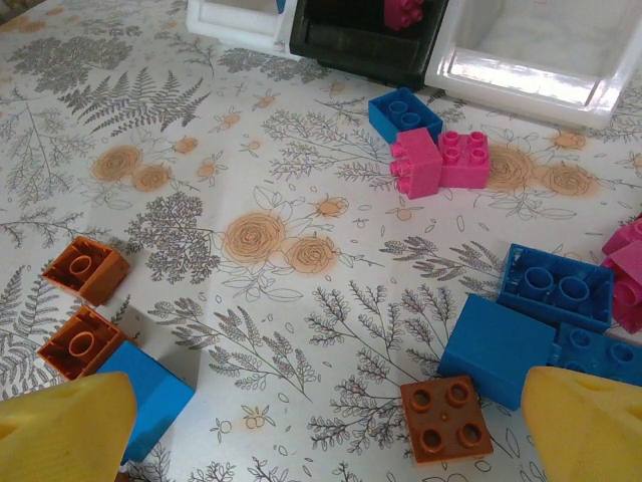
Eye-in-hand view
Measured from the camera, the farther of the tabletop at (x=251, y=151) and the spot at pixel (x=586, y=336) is the tabletop at (x=251, y=151).
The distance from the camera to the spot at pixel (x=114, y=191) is 29.5 cm.
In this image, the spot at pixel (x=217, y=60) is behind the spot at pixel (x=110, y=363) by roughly 20.6 cm.
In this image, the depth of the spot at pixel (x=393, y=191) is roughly 26.4 cm.
